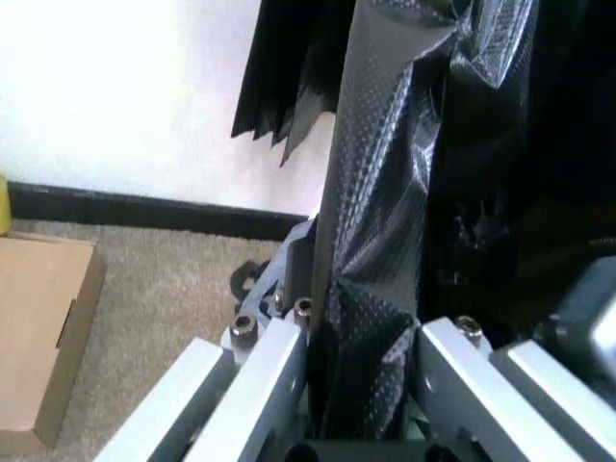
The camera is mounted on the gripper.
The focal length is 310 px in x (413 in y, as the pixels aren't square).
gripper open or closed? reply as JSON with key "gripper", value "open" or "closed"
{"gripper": "open"}
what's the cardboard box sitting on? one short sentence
The cardboard box is on the carpeted floor.
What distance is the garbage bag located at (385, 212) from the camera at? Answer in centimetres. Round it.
around 8 cm
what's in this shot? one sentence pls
A gripper with crinkled, textured black plastic between its fingers, above a carpeted floor with a cardboard box at the left, and a white wall with a dark baseboard behind.
